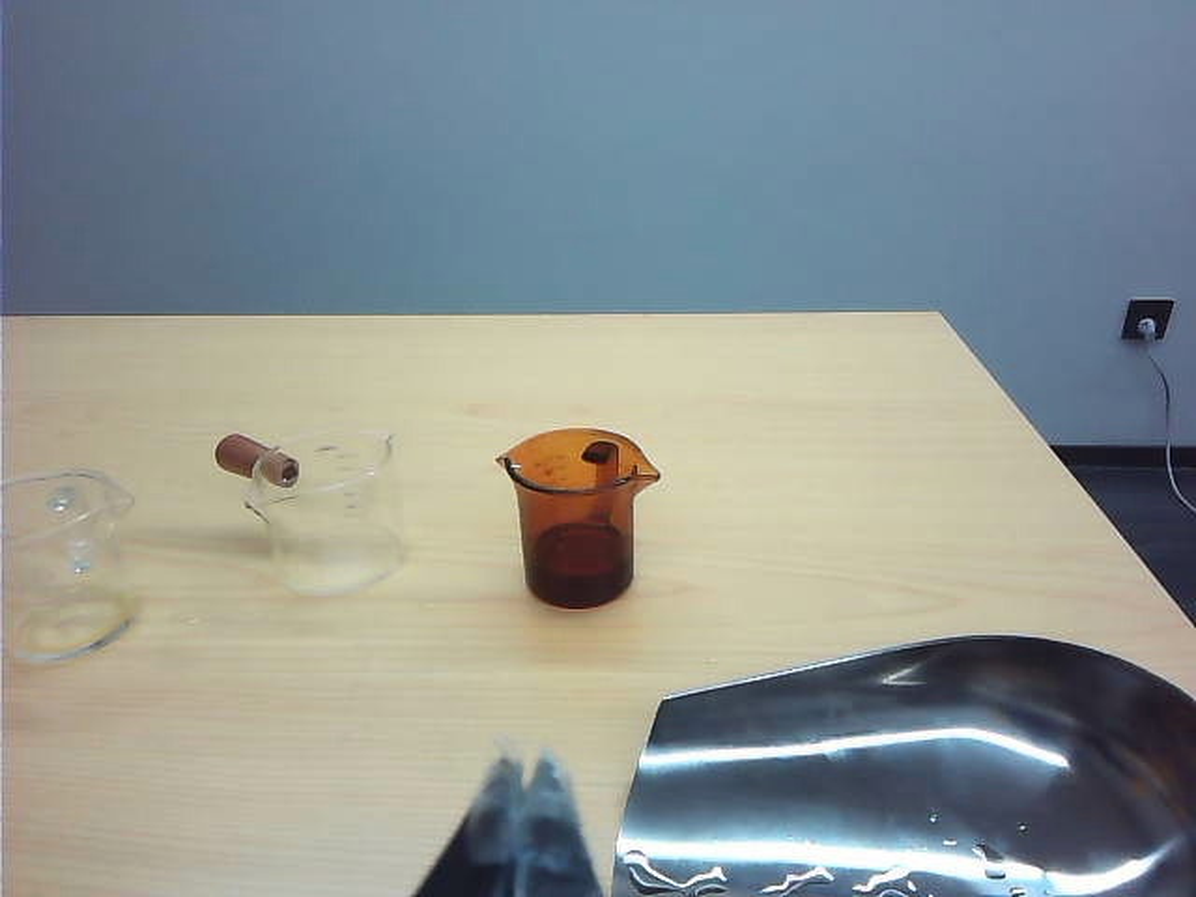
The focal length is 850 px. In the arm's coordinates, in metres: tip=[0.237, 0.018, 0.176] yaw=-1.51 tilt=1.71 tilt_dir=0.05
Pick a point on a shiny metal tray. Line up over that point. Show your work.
Shiny metal tray: pixel (935, 767)
Spot straight below the gripper: below the picture
Error right in the picture ≈ 0.102 m
Error up in the picture ≈ 0.126 m
Picture right, in the arm's axes = (cos(yaw), sin(yaw)) = (cos(-1.51), sin(-1.51)) = (0.061, -0.998)
Picture up, in the arm's axes = (-sin(yaw), cos(yaw)) = (0.998, 0.061)
Move = error right × picture right + error up × picture up = 0.102 × (0.061, -0.998) + 0.126 × (0.998, 0.061) = (0.132, -0.094) m
Target = tip + move = (0.237, 0.018) + (0.132, -0.094) = (0.369, -0.076) m
Length of the move = √(0.132² + (-0.094)²) = 0.162 m
Lined up before moving (within 0.02 m)? 0.162 ≥ 0.02, so no
